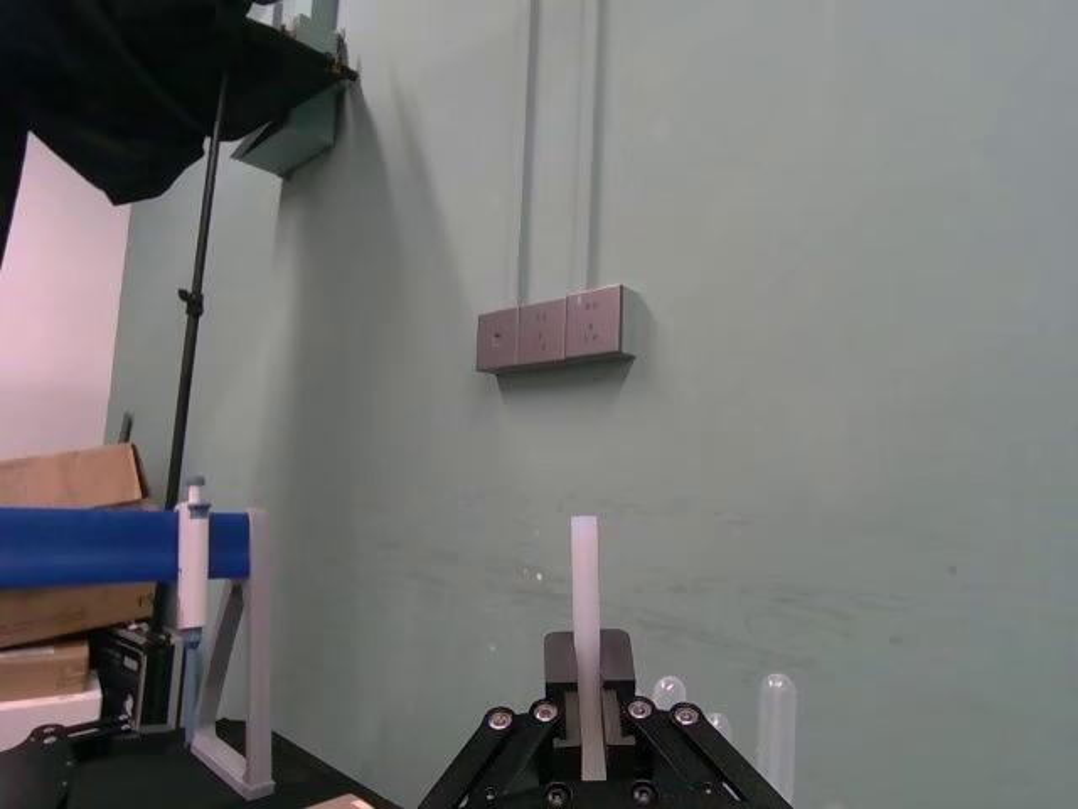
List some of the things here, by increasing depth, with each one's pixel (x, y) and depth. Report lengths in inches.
1. blue cylinder: [37, 546], 22.0 in
2. electrical outlet box: [600, 322], 33.2 in
3. electrical outlet box: [541, 326], 36.0 in
4. electrical outlet box: [497, 331], 38.3 in
5. black cloth: [123, 91], 45.0 in
6. cardboard box: [27, 673], 57.5 in
7. cardboard box: [108, 476], 64.4 in

